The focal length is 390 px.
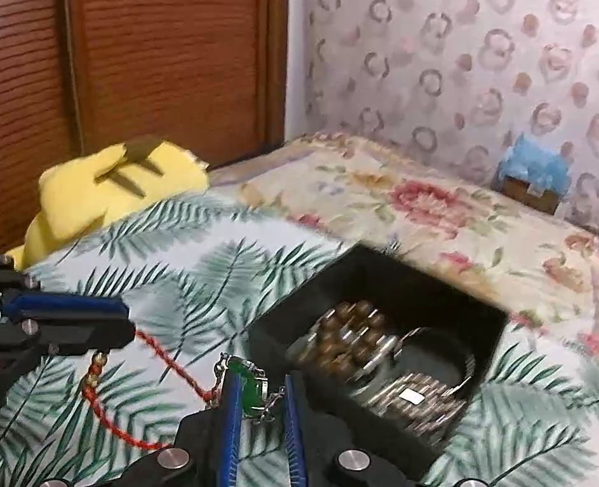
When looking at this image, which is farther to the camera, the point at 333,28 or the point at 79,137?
the point at 333,28

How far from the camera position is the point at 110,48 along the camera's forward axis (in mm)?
790

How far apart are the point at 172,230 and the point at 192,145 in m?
0.821

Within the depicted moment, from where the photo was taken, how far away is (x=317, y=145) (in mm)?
1400

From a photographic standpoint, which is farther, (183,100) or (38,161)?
(183,100)

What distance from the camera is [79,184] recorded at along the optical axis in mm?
606

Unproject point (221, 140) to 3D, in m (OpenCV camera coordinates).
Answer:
(-0.254, -0.346, 1.262)

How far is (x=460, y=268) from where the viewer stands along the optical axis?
0.870 meters

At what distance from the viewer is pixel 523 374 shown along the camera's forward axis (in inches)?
10.25

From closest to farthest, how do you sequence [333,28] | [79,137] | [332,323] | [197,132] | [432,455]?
[432,455]
[332,323]
[79,137]
[197,132]
[333,28]

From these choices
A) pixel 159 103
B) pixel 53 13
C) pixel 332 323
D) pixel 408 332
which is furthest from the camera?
pixel 159 103

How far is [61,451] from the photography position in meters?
0.186

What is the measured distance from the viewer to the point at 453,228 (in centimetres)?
104.8

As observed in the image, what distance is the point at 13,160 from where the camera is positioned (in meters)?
0.701

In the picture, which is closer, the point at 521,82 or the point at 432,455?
the point at 432,455

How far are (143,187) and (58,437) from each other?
0.577 m

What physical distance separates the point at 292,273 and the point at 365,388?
14.8 cm

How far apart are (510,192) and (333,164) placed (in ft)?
3.144

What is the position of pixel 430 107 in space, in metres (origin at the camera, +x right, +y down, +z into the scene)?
(0.710, -0.738, 1.935)

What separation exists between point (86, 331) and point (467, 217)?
1144 millimetres

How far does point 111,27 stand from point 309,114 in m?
1.684

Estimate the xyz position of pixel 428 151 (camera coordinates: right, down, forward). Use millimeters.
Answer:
(713, -514, 2045)

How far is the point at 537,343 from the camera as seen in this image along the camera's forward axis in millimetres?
280
